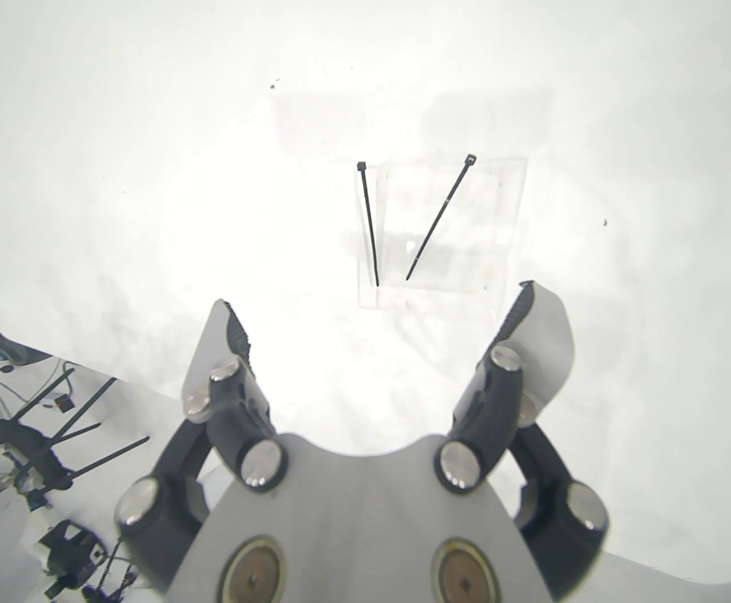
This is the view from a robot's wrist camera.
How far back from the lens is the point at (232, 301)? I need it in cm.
It's roughly 26.8 cm from the lens.

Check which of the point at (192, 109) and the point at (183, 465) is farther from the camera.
The point at (192, 109).

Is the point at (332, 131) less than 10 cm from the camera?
No.

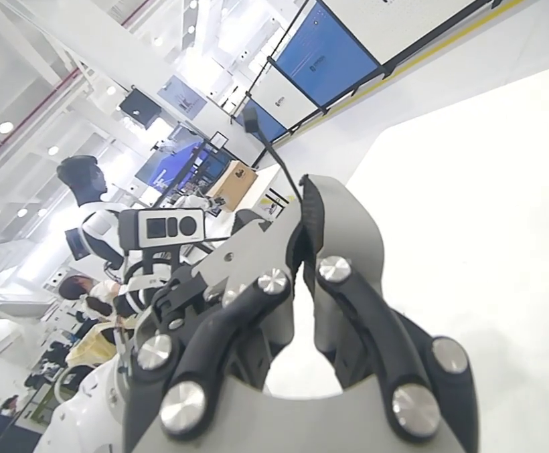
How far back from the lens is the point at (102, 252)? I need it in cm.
It's roughly 155.4 cm from the lens.

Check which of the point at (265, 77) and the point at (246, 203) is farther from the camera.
The point at (265, 77).

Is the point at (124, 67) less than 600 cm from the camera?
Yes.

